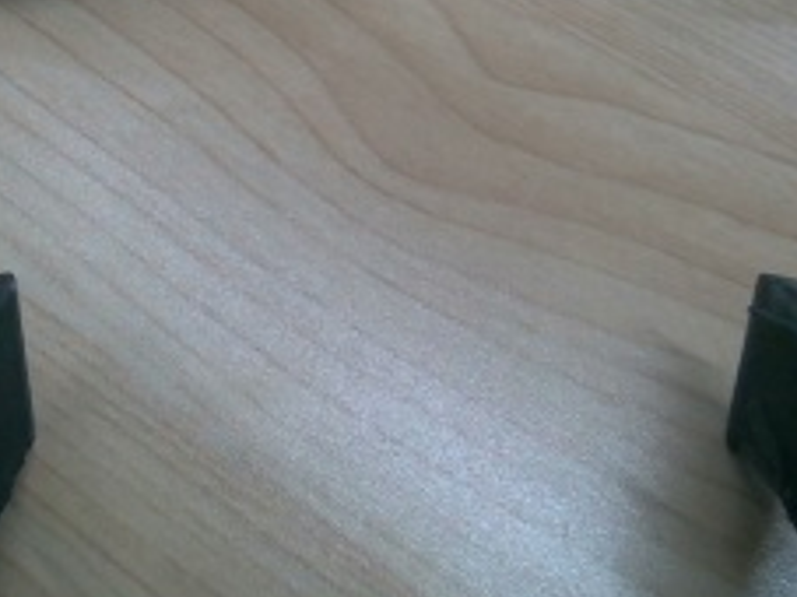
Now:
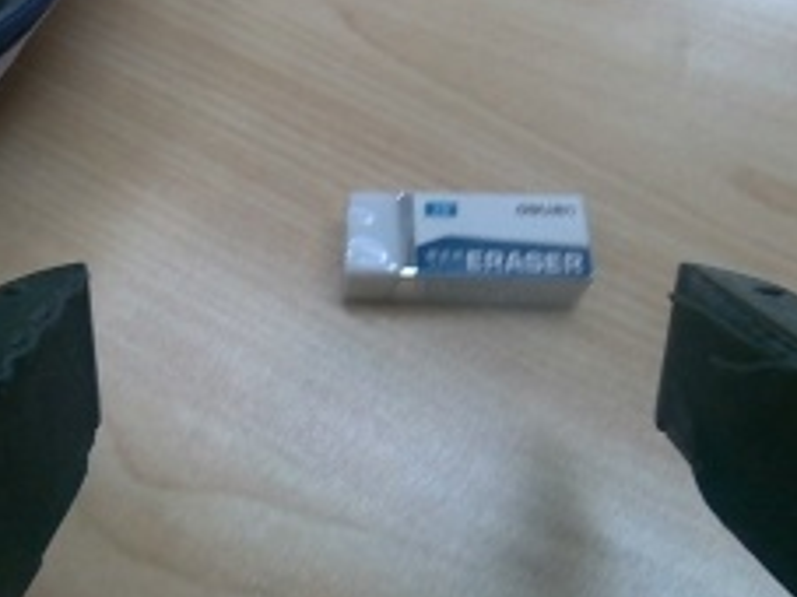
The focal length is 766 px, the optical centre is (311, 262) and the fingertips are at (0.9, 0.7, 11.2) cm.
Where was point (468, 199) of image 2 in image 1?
out of view
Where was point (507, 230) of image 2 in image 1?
out of view
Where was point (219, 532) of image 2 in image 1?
[585, 129]
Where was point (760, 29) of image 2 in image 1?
out of view
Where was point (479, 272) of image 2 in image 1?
out of view
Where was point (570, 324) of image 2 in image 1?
out of view
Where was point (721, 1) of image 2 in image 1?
out of view
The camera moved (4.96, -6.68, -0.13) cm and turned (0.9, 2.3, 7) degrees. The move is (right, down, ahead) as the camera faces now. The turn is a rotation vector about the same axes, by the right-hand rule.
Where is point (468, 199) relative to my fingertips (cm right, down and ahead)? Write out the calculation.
Match in image 1: out of view, so can't triangulate
Estimated depth ~ 13.8 cm
Right of the camera = (x - centre x) * depth / focal length = (468 - 311) * 13.8 / 766 = 2.8 cm
Down from the camera = (y - centre y) * depth / focal length = (199 - 262) * 13.8 / 766 = -1.1 cm
From the fingertips = (right, down, depth) - fingertips = (2.8, -1.1, 13.8) - (0.9, 0.7, 11.2) = (1.9, -1.8, 2.6) cm
If I closed now, would that point be between the fingertips? no
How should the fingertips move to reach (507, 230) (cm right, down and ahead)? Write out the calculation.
Match in image 1: out of view, so can't triangulate
Estimated depth ~ 13.4 cm
Right of the camera = (x - centre x) * depth / focal length = (507 - 311) * 13.4 / 766 = 3.4 cm
Down from the camera = (y - centre y) * depth / focal length = (230 - 262) * 13.4 / 766 = -0.6 cm
From the fingertips = (right, down, depth) - fingertips = (3.4, -0.6, 13.4) - (0.9, 0.7, 11.2) = (2.5, -1.3, 2.2) cm
If I closed now, would that point be between the fingertips? no
